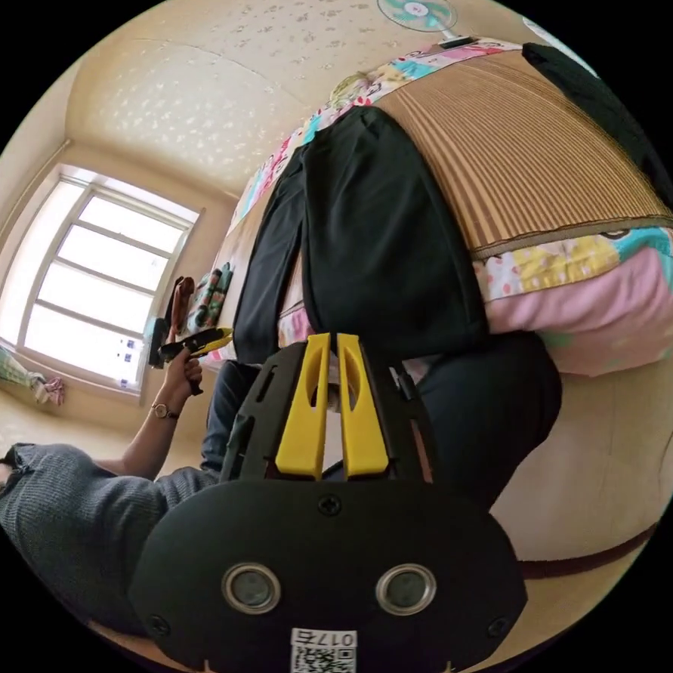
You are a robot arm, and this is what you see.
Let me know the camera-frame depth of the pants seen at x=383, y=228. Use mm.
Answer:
288
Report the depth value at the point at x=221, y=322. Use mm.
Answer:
745
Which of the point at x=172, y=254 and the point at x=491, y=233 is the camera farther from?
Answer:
point at x=172, y=254
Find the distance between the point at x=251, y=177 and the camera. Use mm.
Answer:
1585
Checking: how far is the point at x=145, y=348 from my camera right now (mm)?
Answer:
1318
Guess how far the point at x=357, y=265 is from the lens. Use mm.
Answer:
299
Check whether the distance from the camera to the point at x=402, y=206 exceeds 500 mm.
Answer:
no
